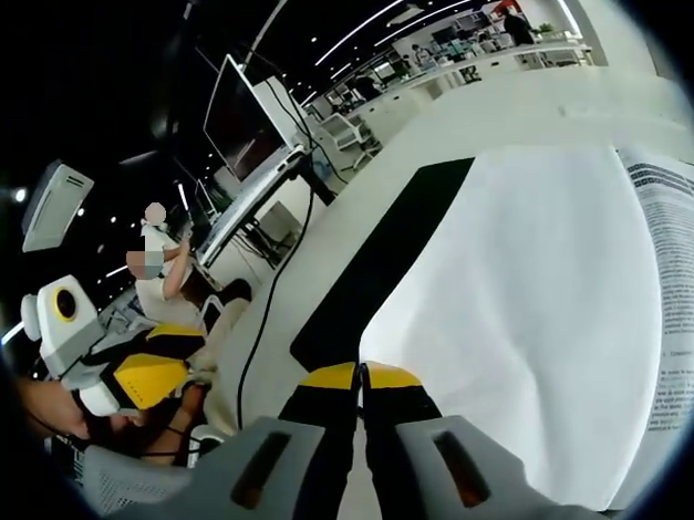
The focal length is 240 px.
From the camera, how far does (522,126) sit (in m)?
0.238

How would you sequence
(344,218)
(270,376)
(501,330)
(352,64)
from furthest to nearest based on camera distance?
(352,64)
(344,218)
(270,376)
(501,330)

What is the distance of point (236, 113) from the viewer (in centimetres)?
36.6

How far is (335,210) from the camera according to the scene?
430 mm

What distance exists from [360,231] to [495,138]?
0.251 metres

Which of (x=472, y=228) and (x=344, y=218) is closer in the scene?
(x=472, y=228)

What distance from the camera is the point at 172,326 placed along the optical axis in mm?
119

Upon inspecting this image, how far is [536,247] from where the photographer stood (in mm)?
126

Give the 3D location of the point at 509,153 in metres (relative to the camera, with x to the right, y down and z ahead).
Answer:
(0.198, -0.133, 0.214)

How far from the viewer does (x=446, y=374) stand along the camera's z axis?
0.384 feet

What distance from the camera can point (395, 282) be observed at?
0.664 feet

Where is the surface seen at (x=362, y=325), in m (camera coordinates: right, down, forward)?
(0.013, 0.056, 0.192)

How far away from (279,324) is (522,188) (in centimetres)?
31.3

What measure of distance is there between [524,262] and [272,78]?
5.118 metres

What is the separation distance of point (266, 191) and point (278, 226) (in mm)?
1604

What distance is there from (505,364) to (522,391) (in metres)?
0.020

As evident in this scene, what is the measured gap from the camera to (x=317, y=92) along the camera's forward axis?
4.254m

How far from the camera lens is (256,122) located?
1.164ft

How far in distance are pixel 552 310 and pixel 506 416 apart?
2.60 inches

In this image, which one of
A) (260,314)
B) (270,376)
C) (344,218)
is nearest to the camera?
(270,376)

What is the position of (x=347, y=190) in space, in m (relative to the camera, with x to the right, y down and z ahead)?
(0.000, -0.145, 0.475)

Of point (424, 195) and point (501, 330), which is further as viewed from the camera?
point (424, 195)
